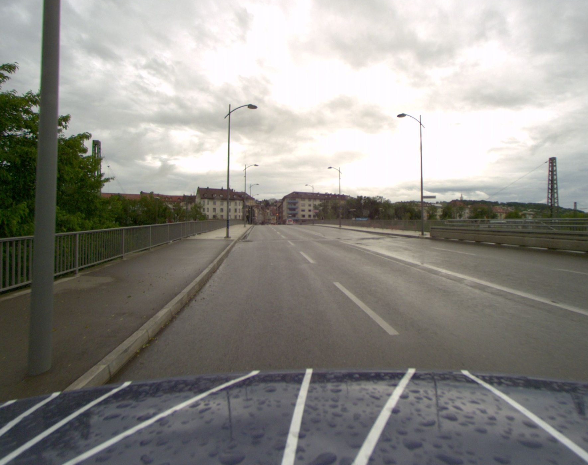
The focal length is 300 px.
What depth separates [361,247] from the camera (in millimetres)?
14536

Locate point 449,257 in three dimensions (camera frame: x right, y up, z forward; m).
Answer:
(5.72, -0.90, 10.88)

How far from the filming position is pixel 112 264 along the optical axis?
32.0ft

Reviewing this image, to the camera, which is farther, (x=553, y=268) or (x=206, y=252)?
(x=206, y=252)

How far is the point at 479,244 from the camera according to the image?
48.0ft

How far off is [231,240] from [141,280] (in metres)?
10.7

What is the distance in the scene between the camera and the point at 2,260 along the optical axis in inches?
219

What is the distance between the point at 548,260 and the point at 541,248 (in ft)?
6.59

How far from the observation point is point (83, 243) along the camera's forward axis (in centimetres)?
790

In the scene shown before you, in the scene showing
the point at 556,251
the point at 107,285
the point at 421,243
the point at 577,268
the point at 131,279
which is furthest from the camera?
the point at 421,243

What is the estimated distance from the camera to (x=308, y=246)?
15.9 metres

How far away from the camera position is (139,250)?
11640mm

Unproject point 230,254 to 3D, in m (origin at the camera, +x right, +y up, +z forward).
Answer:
(-2.74, -0.93, 13.45)

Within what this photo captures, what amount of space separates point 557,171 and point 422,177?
761 inches

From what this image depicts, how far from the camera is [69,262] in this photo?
735 cm

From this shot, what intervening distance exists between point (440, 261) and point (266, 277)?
586 centimetres

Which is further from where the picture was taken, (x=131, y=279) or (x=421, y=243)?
(x=421, y=243)

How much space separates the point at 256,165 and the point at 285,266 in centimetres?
3377

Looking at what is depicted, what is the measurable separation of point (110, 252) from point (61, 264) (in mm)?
2214

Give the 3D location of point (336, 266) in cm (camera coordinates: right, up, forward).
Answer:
(137, -108, 960)

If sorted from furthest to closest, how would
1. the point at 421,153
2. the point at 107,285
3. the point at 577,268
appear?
the point at 421,153
the point at 577,268
the point at 107,285

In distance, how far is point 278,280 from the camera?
8.03 meters

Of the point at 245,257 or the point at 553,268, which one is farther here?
the point at 245,257
